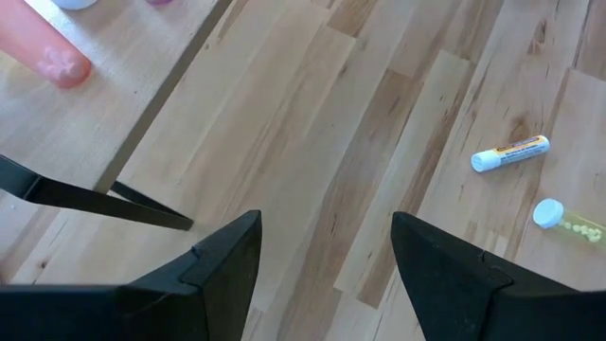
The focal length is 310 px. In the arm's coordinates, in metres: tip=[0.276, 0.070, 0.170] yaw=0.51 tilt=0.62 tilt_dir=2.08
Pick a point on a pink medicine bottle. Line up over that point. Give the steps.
Pink medicine bottle: pixel (32, 42)
Spot straight below the gripper: (317, 246)
Gap right in the picture ≈ -0.136 m
Gap up in the picture ≈ 0.085 m
Picture right, in the arm's axes = (cos(yaw), sin(yaw)) = (cos(0.51), sin(0.51)) = (0.873, 0.488)
Picture up, in the arm's axes = (-sin(yaw), cos(yaw)) = (-0.488, 0.873)
Move = gap right × picture right + gap up × picture up = -0.136 × (0.873, 0.488) + 0.085 × (-0.488, 0.873) = (-0.160, 0.008) m
New position = tip + move = (0.276, 0.070) + (-0.160, 0.008) = (0.116, 0.078) m
Distance to move = √((-0.160)² + 0.008²) = 0.160 m
Lined up before moving (within 0.02 m)? 0.160 ≥ 0.02, so no
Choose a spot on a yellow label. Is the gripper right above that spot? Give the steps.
Yellow label: pixel (537, 140)
Spot straight below the gripper: (317, 246)
Gap right in the picture ≈ 0.213 m
Gap up in the picture ≈ 0.096 m
Picture right, in the arm's axes = (cos(yaw), sin(yaw)) = (cos(0.51), sin(0.51)) = (0.873, 0.488)
Picture up, in the arm's axes = (-sin(yaw), cos(yaw)) = (-0.488, 0.873)
Move = gap right × picture right + gap up × picture up = 0.213 × (0.873, 0.488) + 0.096 × (-0.488, 0.873) = (0.139, 0.188) m
New position = tip + move = (0.276, 0.070) + (0.139, 0.188) = (0.415, 0.258) m
Distance to move = √(0.139² + 0.188²) = 0.234 m
Lined up (within 0.02 m)? 0.234 ≥ 0.02, so no
